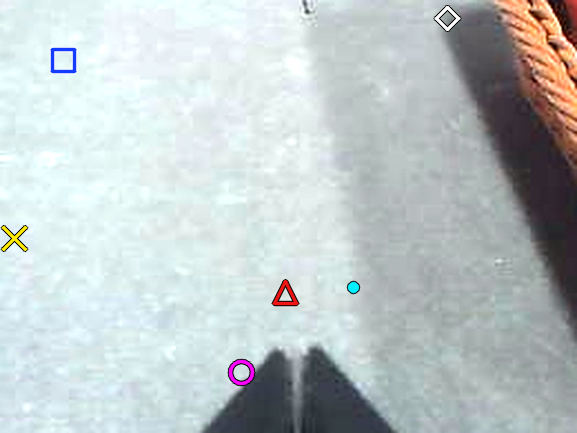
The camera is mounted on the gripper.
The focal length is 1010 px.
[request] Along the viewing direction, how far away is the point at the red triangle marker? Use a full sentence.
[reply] The camera is separated from the point at the red triangle marker by 31.3 centimeters.
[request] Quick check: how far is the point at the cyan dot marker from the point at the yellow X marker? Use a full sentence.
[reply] distance from the point at the cyan dot marker to the point at the yellow X marker is roughly 11.2 centimeters
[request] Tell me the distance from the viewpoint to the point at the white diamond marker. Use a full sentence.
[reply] The point at the white diamond marker has a depth from the camera of 46.2 centimeters.
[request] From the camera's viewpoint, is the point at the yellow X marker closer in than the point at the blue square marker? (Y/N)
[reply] Y
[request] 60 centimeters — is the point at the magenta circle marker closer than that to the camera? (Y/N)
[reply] Y
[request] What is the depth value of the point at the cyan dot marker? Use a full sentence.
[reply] Seen from the camera, the point at the cyan dot marker lies at a depth of 31.5 centimeters.
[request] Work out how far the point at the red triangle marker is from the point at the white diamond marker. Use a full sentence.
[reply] In the real scene, the point at the red triangle marker and the point at the white diamond marker are separated by 20.2 centimeters, point to point.
